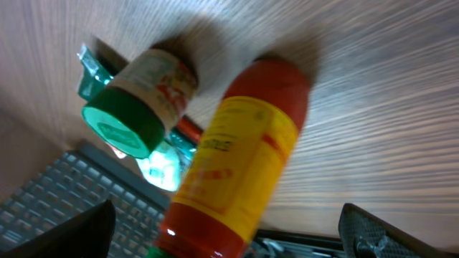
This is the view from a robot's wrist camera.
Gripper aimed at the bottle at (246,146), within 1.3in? yes
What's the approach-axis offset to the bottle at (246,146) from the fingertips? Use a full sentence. The bottle at (246,146) lies ahead of the gripper tips, along the gripper axis, by 1.6in.
